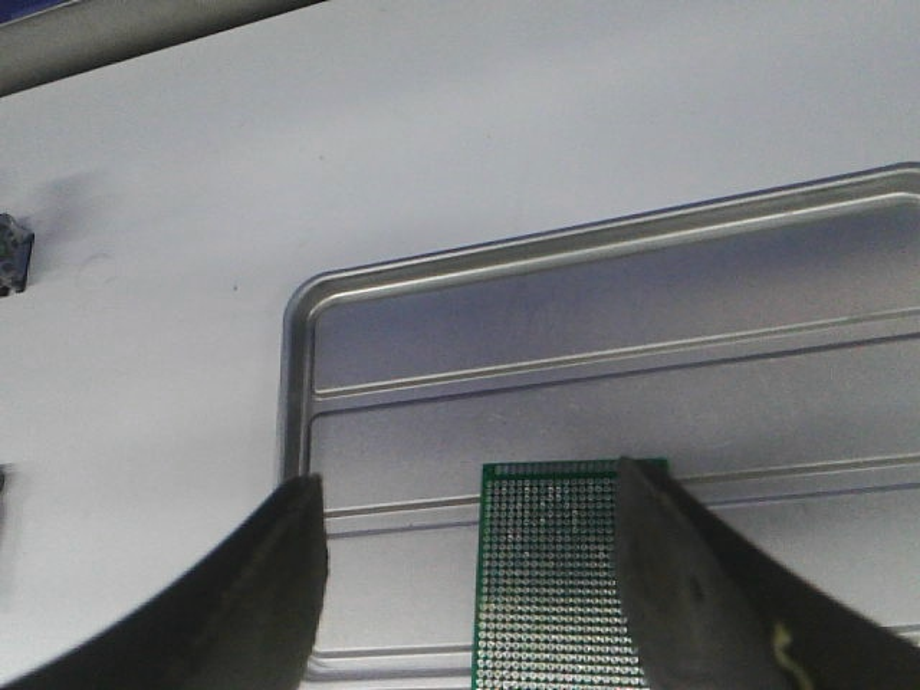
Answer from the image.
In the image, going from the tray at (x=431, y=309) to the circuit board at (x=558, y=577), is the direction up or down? down
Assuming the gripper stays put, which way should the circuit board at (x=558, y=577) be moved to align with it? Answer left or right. left
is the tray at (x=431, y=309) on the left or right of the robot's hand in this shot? left
